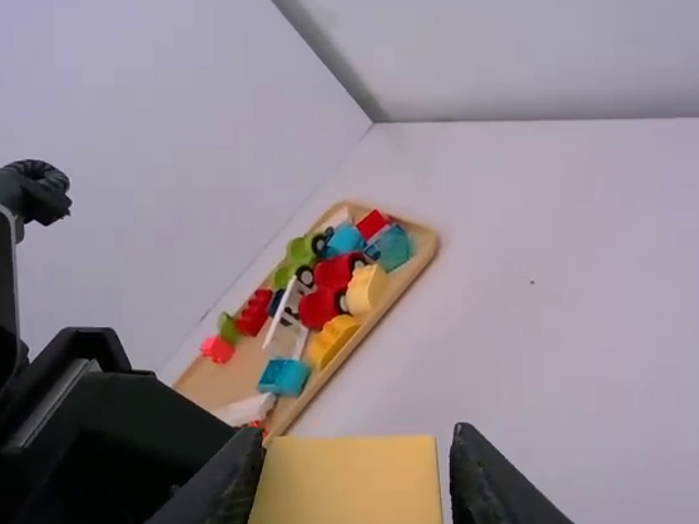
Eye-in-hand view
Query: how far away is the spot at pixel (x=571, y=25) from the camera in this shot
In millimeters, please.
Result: 434 mm
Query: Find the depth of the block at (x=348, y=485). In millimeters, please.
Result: 85 mm
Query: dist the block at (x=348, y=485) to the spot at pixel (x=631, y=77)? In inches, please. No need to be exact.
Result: 18 in
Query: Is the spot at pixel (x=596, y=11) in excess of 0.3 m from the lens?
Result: Yes
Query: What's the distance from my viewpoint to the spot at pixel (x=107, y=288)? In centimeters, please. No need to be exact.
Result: 73 cm
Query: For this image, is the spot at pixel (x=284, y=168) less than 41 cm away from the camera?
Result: No
